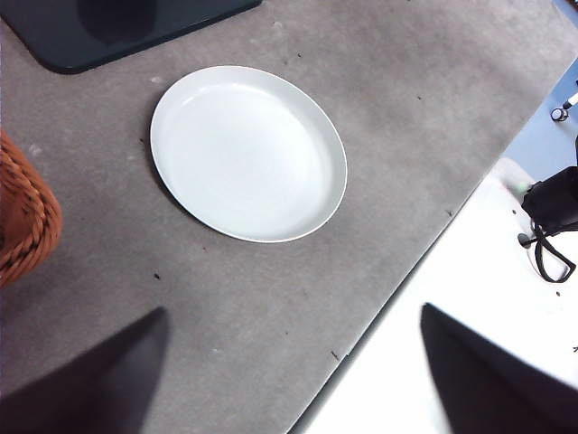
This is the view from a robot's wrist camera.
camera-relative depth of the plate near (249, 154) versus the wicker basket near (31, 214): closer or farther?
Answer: farther
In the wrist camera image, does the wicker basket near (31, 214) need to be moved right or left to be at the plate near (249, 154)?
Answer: right
